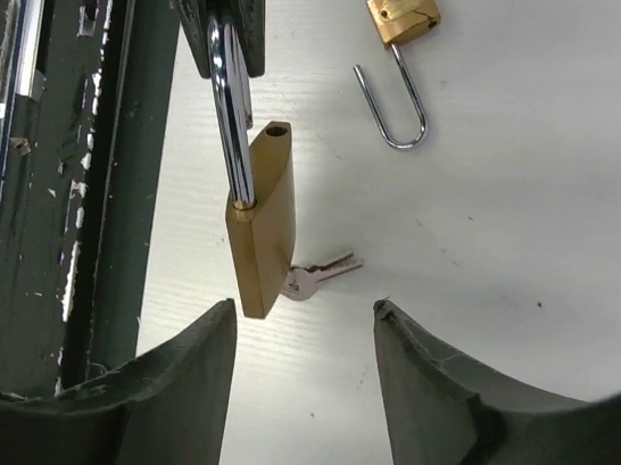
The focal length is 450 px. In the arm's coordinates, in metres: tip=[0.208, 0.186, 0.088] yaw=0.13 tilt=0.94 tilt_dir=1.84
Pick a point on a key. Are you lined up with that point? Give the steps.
Key: at (304, 279)
Where the gripper would land if lowered vertically: (335, 296)
Gap right in the image ≈ -0.017 m
Gap up in the image ≈ 0.009 m
Image right, in the arm's axes = (cos(yaw), sin(yaw)) = (cos(0.13), sin(0.13)) = (0.992, 0.130)
Image up, in the arm's axes = (-sin(yaw), cos(yaw)) = (-0.130, 0.992)
Move = gap right · image right + gap up · image up = -0.017 · (0.992, 0.130) + 0.009 · (-0.130, 0.992) = (-0.018, 0.007) m
Goal = tip + move = (0.208, 0.186) + (-0.018, 0.007) = (0.190, 0.193) m
Distance to move = √((-0.018)² + 0.007²) = 0.019 m
Lined up (within 0.02 m)? 0.019 < 0.02, so yes
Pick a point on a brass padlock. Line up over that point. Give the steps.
Brass padlock: at (261, 202)
Where the gripper would land if lowered vertically: (335, 296)
Gap right in the image ≈ -0.015 m
Gap up in the image ≈ 0.035 m
Image right, in the arm's axes = (cos(yaw), sin(yaw)) = (cos(0.13), sin(0.13)) = (0.992, 0.130)
Image up, in the arm's axes = (-sin(yaw), cos(yaw)) = (-0.130, 0.992)
Move = gap right · image right + gap up · image up = -0.015 · (0.992, 0.130) + 0.035 · (-0.130, 0.992) = (-0.019, 0.033) m
Goal = tip + move = (0.208, 0.186) + (-0.019, 0.033) = (0.189, 0.219) m
Distance to move = √((-0.019)² + 0.033²) = 0.038 m
Lined up already (within 0.02 m)? 0.038 ≥ 0.02, so no
